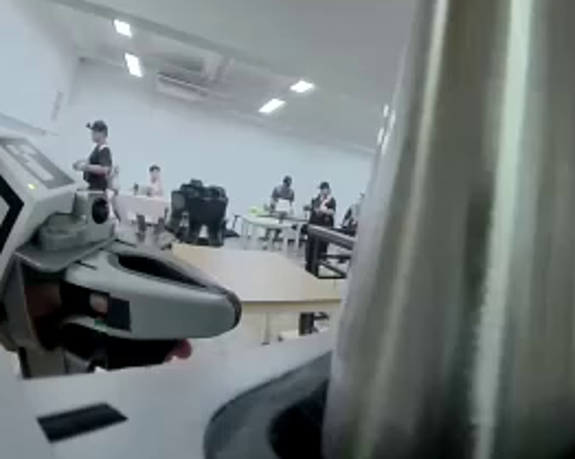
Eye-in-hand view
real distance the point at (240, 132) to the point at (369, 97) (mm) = 4991
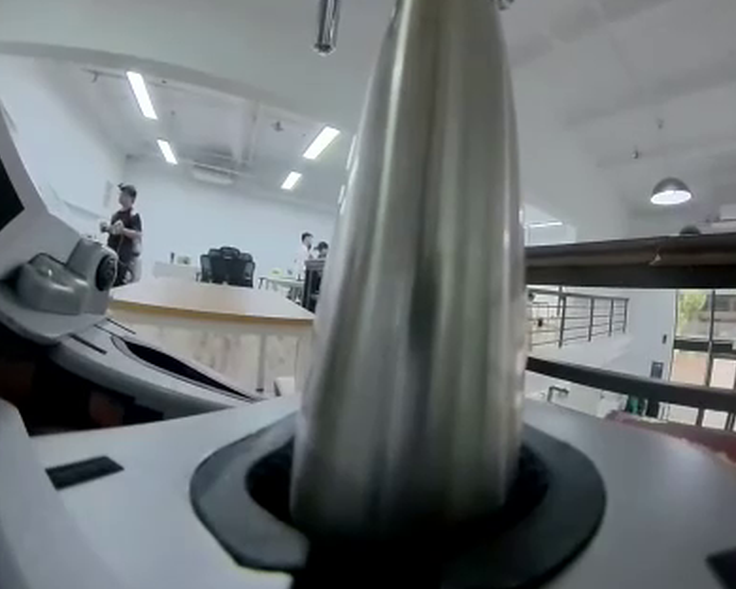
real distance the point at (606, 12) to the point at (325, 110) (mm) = 3054
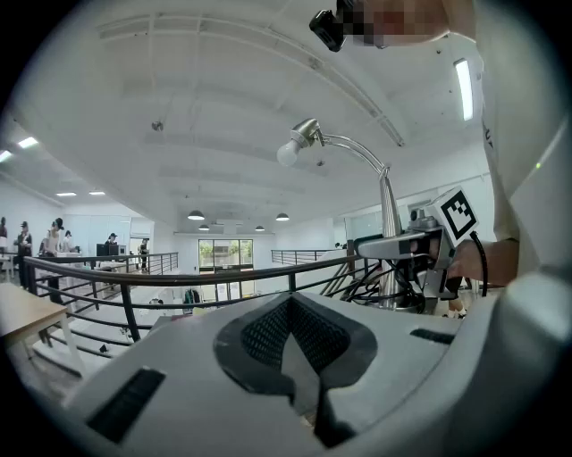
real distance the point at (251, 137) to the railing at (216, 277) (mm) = 3169
